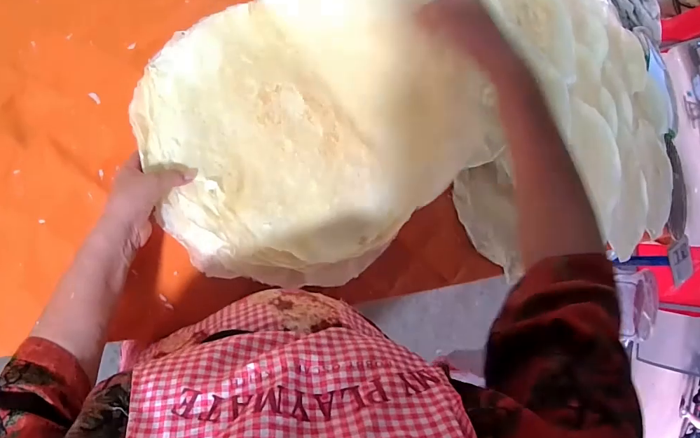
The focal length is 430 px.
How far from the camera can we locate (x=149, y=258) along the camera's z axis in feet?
1.60

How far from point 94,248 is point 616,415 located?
18.21 inches

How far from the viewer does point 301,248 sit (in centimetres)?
54.9

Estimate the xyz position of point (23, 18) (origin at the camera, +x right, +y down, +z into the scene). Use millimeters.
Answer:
(-414, -299, 418)

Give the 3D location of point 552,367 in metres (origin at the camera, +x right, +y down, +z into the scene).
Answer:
(0.160, 0.101, 0.286)

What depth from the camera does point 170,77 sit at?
1.630 feet

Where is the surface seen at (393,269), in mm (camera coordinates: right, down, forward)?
(68, 76, 666)

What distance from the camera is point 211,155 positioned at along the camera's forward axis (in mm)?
510

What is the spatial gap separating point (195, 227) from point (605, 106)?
1.12 meters

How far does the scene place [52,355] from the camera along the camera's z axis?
285 millimetres

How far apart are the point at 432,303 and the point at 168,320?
4.360 feet

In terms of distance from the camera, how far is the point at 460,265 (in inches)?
29.25

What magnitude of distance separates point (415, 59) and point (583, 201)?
22.1 centimetres

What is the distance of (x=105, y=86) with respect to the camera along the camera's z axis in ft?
1.56

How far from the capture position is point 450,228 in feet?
2.39

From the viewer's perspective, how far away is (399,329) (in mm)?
1561
